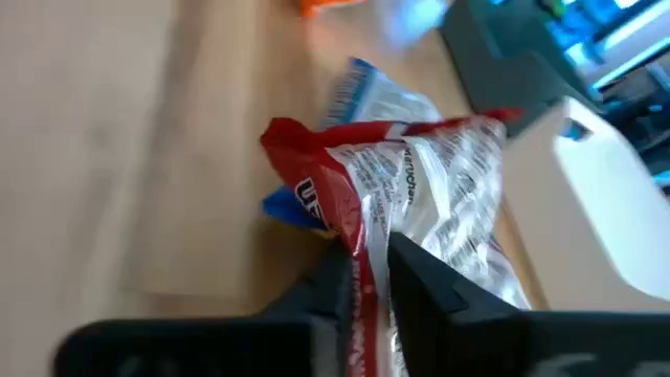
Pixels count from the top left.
The spot at 84,172 has a depth from the camera of 12cm.
Seen from the camera, the spot at 402,129 lies at a depth of 13cm.
The distance between the camera and the spot at 409,318 comes out to 8cm.
As for the spot at 311,112 and the spot at 61,88, the farther away is the spot at 311,112.
Out of the spot at 646,197 and the spot at 477,178, the one further from the camera is the spot at 646,197.
The distance from the spot at 311,112 to the spot at 84,172 is 12cm.
The direct distance between the spot at 477,178 and the spot at 409,318 works out to 8cm.
